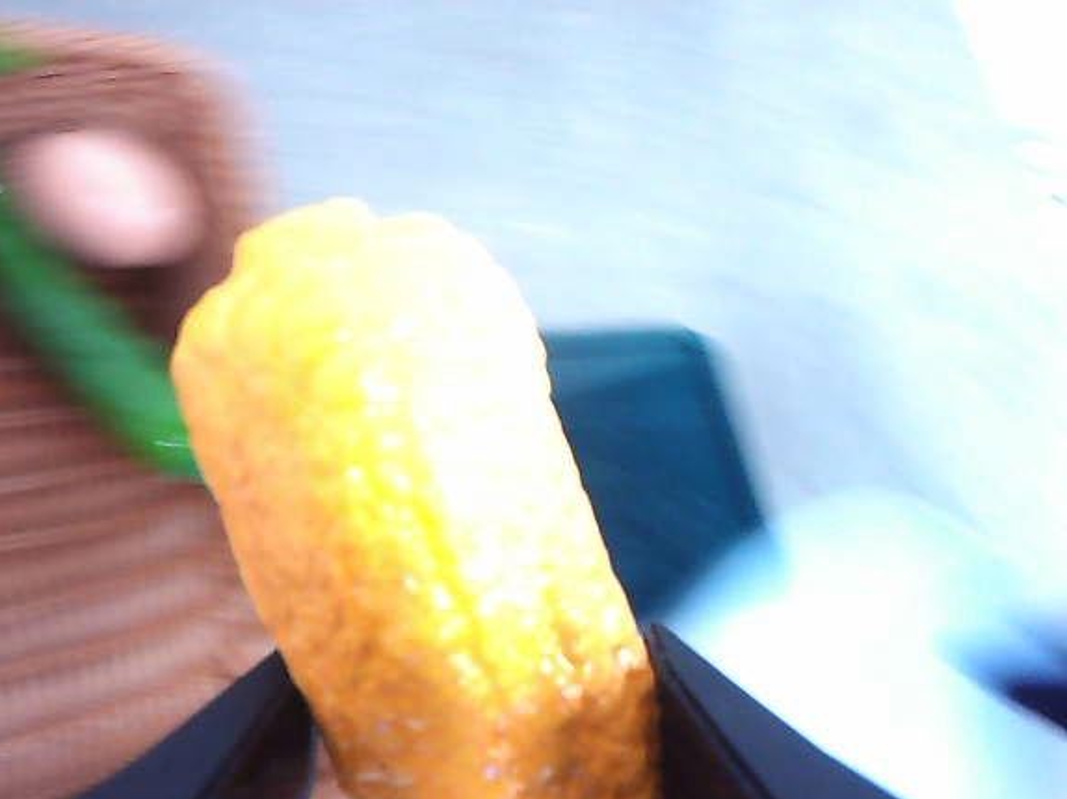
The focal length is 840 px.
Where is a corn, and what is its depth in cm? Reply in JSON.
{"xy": [419, 560], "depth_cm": 8.6}
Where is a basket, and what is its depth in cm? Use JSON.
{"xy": [45, 560], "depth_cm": 29.9}
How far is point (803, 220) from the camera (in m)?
0.61
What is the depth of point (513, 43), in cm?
52.1
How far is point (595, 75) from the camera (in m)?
0.55
